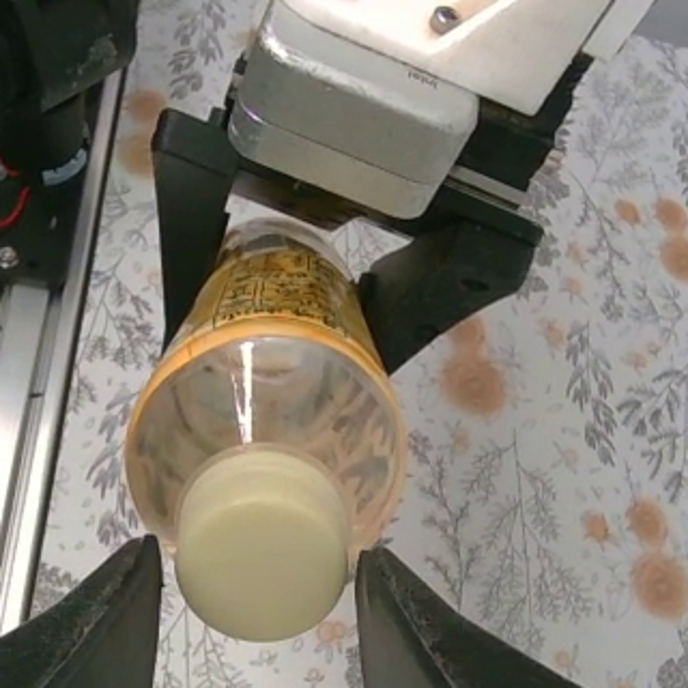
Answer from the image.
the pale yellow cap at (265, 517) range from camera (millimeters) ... 141
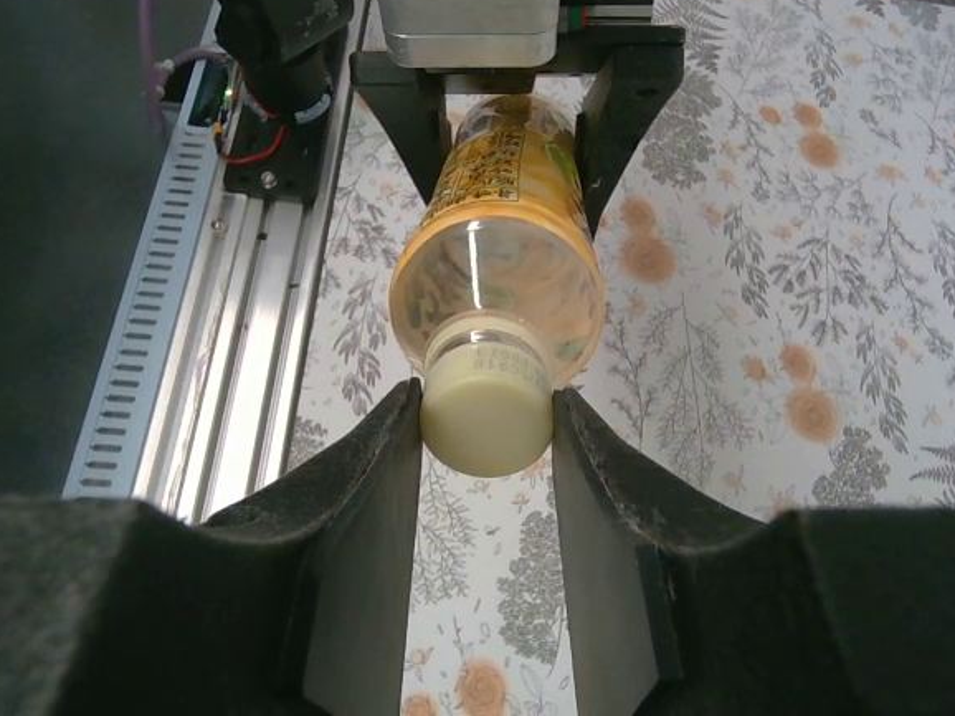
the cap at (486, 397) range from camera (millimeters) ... 137
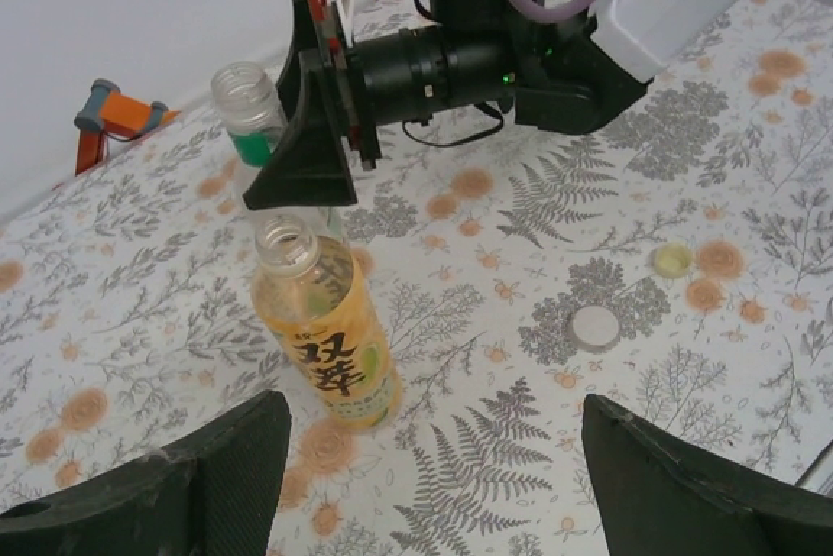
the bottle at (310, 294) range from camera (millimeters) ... 294
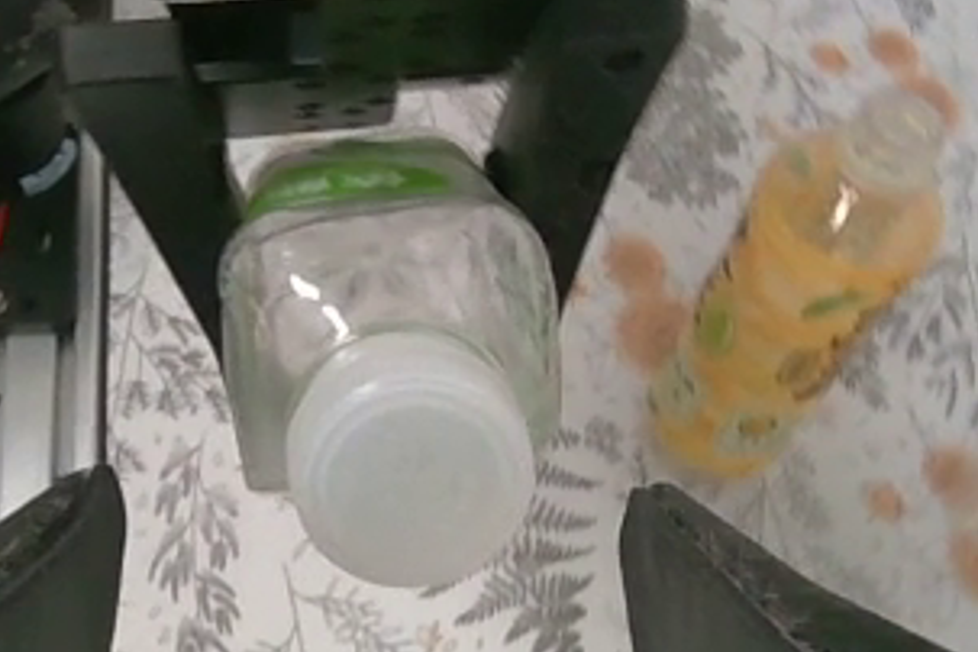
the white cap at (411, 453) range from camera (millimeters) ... 164
